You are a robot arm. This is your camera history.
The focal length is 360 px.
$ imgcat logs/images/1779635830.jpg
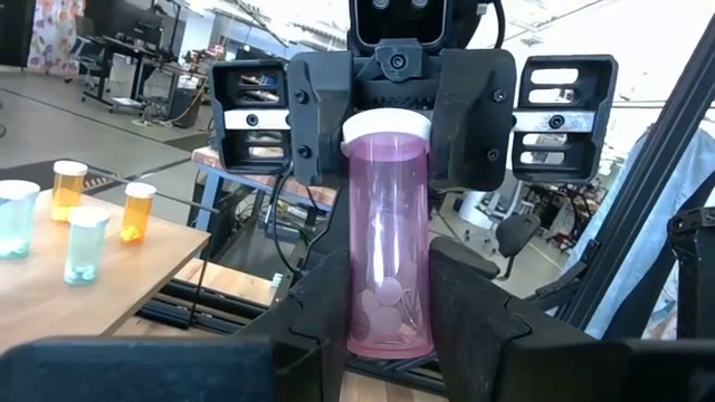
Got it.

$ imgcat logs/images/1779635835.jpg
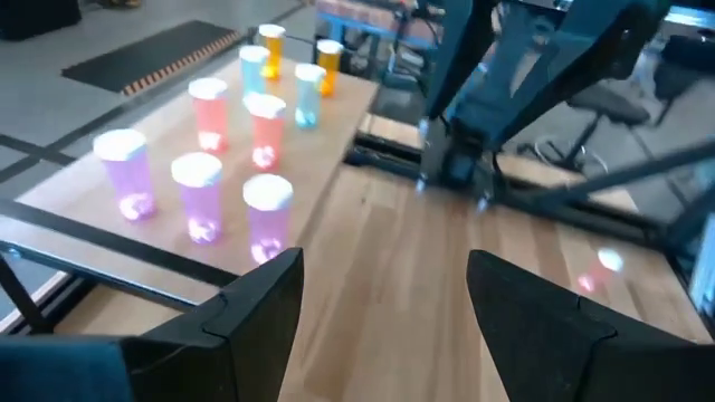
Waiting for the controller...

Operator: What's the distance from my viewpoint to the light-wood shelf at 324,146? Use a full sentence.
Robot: From where the picture was taken, the light-wood shelf at 324,146 is about 1.2 feet away.
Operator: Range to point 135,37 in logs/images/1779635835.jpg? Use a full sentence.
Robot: The range from the camera to point 135,37 in logs/images/1779635835.jpg is 9.7 feet.
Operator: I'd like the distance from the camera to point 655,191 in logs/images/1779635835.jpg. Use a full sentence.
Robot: Measured from the camera, point 655,191 in logs/images/1779635835.jpg is 7.7 feet away.
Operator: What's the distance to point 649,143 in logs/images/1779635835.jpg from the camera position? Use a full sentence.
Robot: The distance between the lens and point 649,143 in logs/images/1779635835.jpg is 9.4 feet.
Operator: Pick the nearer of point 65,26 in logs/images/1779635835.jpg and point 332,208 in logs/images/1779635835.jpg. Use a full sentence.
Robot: Looking at point 65,26 in logs/images/1779635835.jpg and point 332,208 in logs/images/1779635835.jpg, what sits nearer the lens is point 332,208 in logs/images/1779635835.jpg.
